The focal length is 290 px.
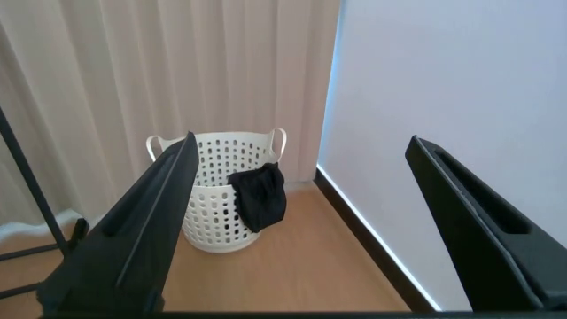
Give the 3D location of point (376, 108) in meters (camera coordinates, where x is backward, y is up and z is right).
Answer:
(-0.949, 0.166, 0.310)

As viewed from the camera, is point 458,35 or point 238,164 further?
point 238,164

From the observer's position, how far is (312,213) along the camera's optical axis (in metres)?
1.25

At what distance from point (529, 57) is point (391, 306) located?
0.75 m

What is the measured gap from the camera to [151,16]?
86.4cm

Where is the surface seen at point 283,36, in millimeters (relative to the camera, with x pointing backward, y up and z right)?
(-1014, 429, 6)

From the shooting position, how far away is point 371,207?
1.03 metres

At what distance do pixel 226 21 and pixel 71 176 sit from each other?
2.488 feet

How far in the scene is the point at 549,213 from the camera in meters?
0.53

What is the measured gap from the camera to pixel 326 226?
1.19 meters

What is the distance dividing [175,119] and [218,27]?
0.35 metres

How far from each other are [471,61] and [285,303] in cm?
82.0

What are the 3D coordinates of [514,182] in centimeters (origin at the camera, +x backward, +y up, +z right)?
(-58.2, -4.9, 47.3)

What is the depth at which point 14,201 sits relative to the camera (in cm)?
101.3

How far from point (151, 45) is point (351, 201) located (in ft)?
2.97

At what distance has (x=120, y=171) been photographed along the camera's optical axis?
1090 mm

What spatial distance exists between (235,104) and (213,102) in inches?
3.23

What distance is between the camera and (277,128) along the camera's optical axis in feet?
3.42

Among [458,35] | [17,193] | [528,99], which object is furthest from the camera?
[17,193]

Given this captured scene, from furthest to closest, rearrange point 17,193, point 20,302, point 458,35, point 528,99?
point 17,193
point 20,302
point 458,35
point 528,99

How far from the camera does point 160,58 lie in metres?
0.93

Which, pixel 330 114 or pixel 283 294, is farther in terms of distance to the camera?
pixel 330 114
